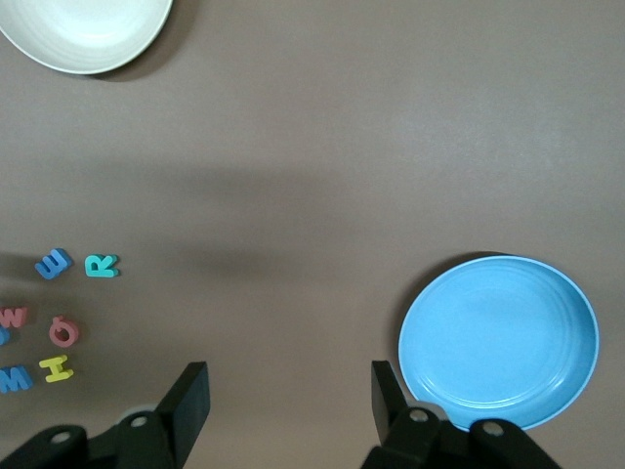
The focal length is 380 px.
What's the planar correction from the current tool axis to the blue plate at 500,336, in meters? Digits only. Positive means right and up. [0.210, -0.074]
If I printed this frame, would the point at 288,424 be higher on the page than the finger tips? no
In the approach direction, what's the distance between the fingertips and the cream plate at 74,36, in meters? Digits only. 0.249
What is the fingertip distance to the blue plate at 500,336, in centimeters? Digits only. 31.7
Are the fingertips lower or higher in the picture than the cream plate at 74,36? lower
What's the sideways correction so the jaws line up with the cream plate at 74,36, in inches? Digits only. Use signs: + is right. -9.1
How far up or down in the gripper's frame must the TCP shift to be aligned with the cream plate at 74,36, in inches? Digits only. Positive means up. 9.3
